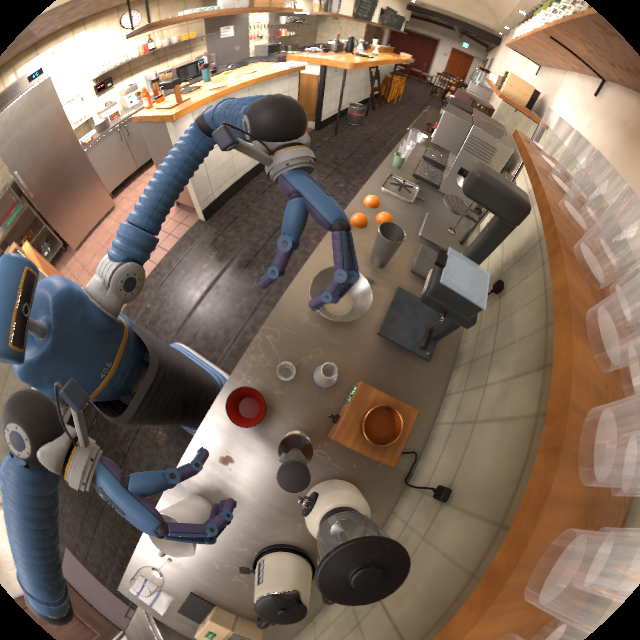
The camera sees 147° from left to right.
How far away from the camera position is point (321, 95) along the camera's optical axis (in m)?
2.242

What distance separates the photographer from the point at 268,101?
0.217 metres

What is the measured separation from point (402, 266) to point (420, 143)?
117.6cm

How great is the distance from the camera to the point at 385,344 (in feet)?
2.494

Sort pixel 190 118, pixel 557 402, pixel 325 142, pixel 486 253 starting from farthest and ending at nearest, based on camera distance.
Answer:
1. pixel 325 142
2. pixel 190 118
3. pixel 486 253
4. pixel 557 402

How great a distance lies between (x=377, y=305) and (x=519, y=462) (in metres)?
0.622

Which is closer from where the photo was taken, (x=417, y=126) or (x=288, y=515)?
(x=288, y=515)

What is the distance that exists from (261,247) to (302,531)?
1.841 metres

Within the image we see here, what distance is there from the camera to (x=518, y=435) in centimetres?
32.8

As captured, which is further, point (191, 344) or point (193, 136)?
point (191, 344)

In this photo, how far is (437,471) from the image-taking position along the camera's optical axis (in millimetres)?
511

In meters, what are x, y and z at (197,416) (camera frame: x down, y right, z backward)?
(0.475, -0.603, -1.067)

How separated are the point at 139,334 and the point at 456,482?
968 mm

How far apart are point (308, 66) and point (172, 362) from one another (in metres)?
3.455

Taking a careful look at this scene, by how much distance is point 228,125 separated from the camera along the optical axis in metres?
0.196

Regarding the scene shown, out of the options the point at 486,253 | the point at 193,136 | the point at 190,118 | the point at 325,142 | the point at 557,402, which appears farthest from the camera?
the point at 325,142

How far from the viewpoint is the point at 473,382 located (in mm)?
589

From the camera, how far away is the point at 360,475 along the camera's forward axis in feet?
1.982

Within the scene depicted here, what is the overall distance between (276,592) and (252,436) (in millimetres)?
428

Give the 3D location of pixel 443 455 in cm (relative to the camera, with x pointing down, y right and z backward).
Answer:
(35.4, 32.3, -53.2)

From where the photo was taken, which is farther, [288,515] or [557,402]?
[288,515]

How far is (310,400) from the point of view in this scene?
0.678 meters

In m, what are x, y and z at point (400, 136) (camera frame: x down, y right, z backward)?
(-2.784, 1.221, -2.945)
